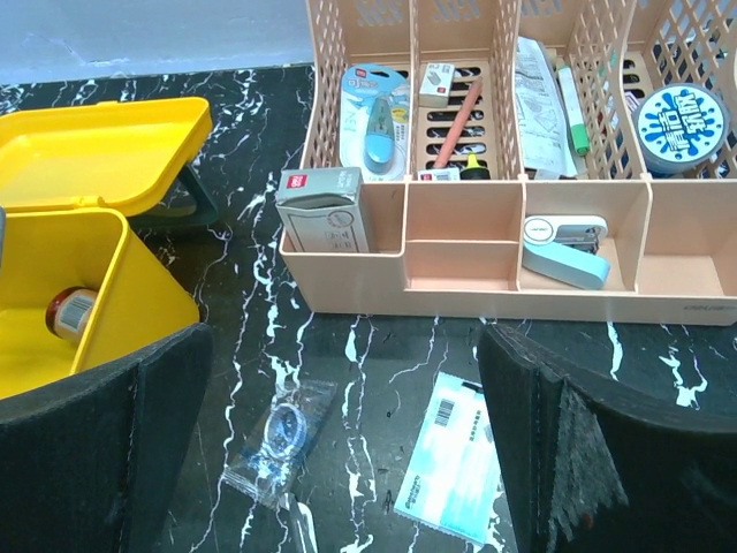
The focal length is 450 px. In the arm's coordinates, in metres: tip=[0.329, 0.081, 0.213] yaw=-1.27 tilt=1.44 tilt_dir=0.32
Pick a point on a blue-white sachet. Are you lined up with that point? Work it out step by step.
Blue-white sachet: at (455, 455)
Going straight down, the gripper lands at: (394, 453)
Offset right in the picture ~ 0.042 m
Offset up in the picture ~ -0.004 m
Picture right, in the arm's axes = (cos(yaw), sin(yaw)) = (cos(-1.27), sin(-1.27)) = (0.296, -0.955)
Picture up, in the arm's axes = (-sin(yaw), cos(yaw)) = (0.955, 0.296)
Move = offset right * picture right + offset up * picture up = 0.042 * (0.296, -0.955) + (-0.004) * (0.955, 0.296) = (0.009, -0.041) m
Target = tip + move = (0.329, 0.081) + (0.009, -0.041) = (0.338, 0.040) m
Length of the move = sqrt(0.009**2 + (-0.041)**2) = 0.042 m
Lined up (within 0.02 m)? 0.042 >= 0.02, so no
